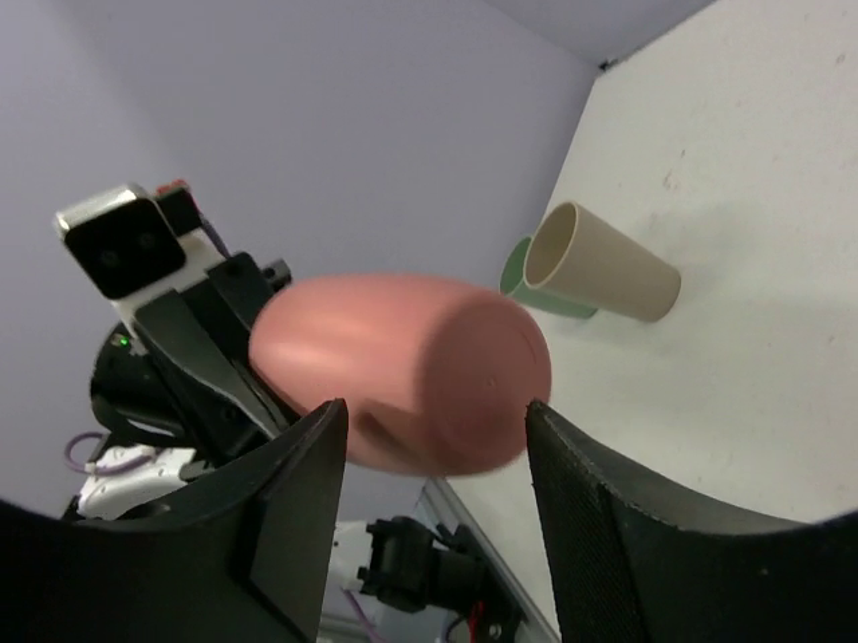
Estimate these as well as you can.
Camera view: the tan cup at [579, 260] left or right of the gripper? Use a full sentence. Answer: For alignment with the tan cup at [579, 260], the direction of travel is right.
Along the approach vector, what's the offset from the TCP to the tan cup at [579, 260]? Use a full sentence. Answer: The gripper's remaining advance to be level with the tan cup at [579, 260] is 25.0 centimeters.
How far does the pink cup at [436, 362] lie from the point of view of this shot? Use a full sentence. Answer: In this image, the depth of the pink cup at [436, 362] is roughly 13.7 centimeters.
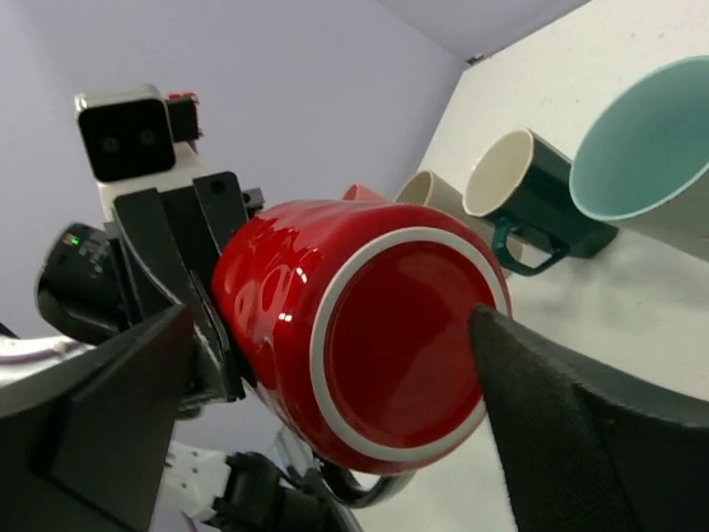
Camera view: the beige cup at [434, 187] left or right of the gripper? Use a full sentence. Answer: For alignment with the beige cup at [434, 187], the direction of travel is right.
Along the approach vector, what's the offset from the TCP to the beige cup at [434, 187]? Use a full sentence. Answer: The gripper's remaining advance to be level with the beige cup at [434, 187] is 26.4 centimeters.
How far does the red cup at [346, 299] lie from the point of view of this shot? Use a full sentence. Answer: In this image, the depth of the red cup at [346, 299] is roughly 12.9 centimeters.
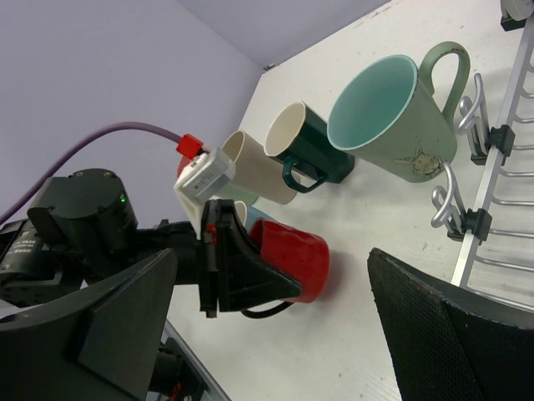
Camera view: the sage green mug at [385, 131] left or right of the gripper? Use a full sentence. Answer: For alignment with the sage green mug at [385, 131], the direction of travel is right.
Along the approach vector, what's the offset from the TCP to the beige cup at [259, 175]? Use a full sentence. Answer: The gripper's remaining advance to be level with the beige cup at [259, 175] is 27.6 centimeters.
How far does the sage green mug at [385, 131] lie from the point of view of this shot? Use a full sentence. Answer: In this image, the depth of the sage green mug at [385, 131] is roughly 28.3 centimeters.
